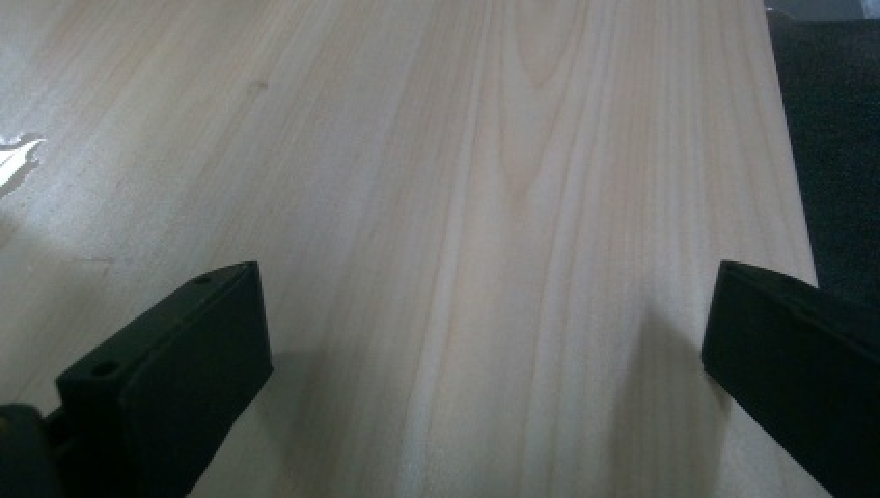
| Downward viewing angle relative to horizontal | 63° |
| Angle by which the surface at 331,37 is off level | 0° |
